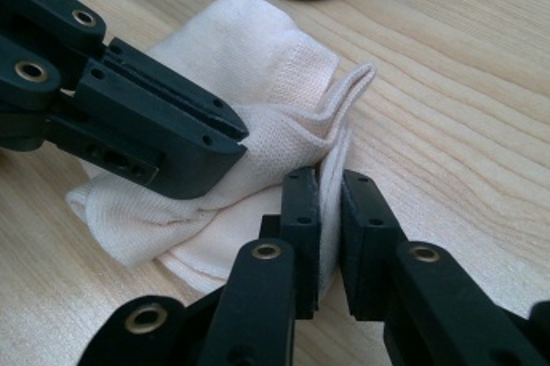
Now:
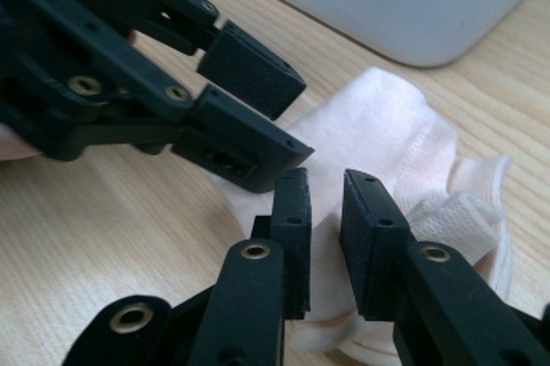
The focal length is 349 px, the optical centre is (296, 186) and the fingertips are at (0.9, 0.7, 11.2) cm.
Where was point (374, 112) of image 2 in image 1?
[234, 39]
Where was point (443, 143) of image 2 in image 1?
[315, 70]
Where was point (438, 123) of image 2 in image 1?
[308, 48]
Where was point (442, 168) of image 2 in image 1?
[312, 97]
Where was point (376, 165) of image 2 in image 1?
[236, 99]
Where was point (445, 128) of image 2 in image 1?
[318, 54]
